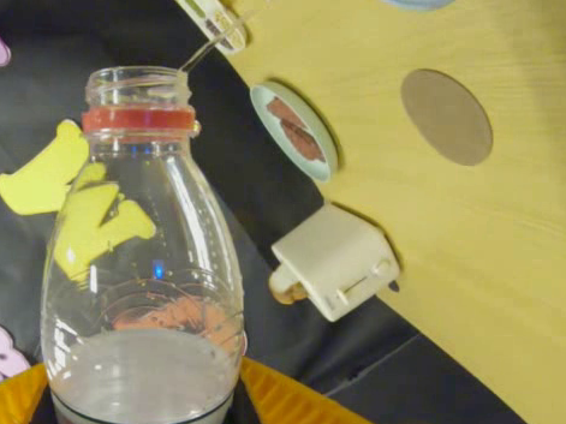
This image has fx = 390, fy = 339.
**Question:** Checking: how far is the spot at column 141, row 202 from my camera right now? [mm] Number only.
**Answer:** 92

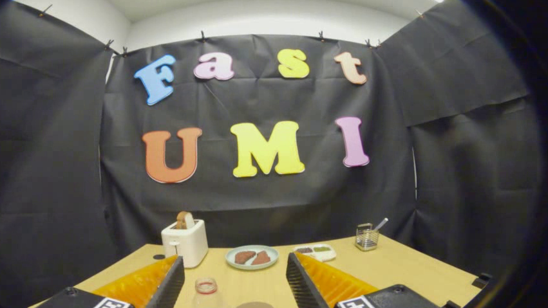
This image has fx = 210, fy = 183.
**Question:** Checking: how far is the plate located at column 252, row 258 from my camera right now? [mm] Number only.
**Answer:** 644

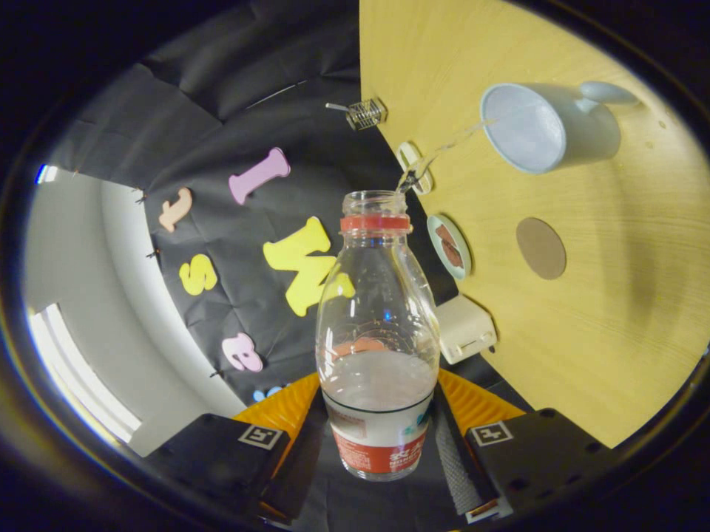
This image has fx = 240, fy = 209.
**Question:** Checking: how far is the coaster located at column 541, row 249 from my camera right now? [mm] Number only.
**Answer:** 254

